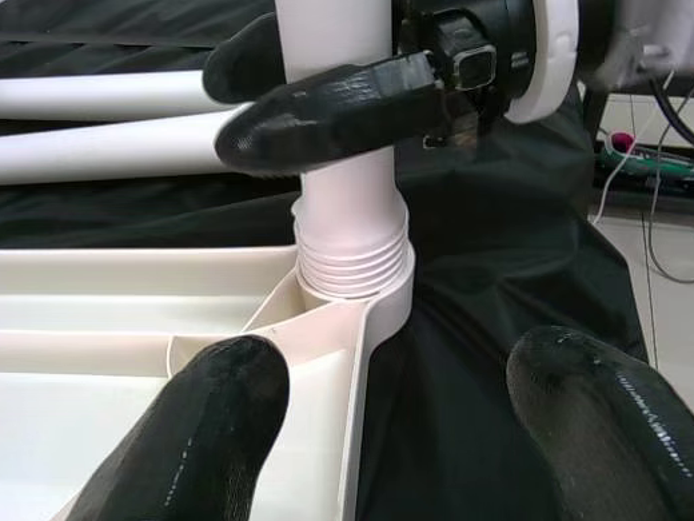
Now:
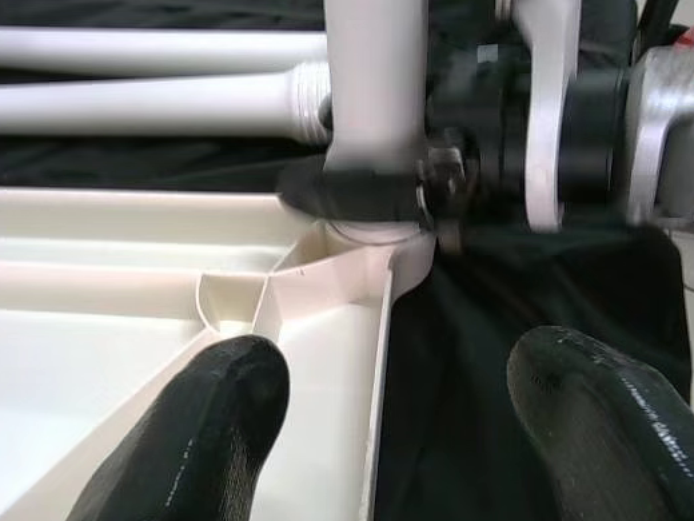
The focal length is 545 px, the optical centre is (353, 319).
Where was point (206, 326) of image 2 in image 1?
hidden
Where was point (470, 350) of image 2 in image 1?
[447, 386]
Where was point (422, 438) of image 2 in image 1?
[404, 479]
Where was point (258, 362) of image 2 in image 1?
on the gripper
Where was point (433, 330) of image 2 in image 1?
[410, 368]
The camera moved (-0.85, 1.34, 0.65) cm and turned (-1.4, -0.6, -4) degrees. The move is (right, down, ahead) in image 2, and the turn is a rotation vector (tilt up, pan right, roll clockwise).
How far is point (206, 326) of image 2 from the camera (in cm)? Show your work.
Same point in image 1: hidden, so can't triangulate
Estimated depth ≈ 22.7 cm
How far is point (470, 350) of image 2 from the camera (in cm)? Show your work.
Same point in image 1: (447, 386)
Lens distortion: small
With the camera's turn undone = (447, 386) rotated by (1.4, 0.6, 4) degrees = (448, 379)
Parallax in y = 379 - 350 = 29 px
Pixels from centre = 379 - 319 = 60 px
Depth = (focal length * move down - pixels from centre * move ahead) / parallax = (545 * 1.34 - 60 * 0.65) / 29 = (730.3 - 39) / 29 = 691.3 / 29 = 23.8 cm
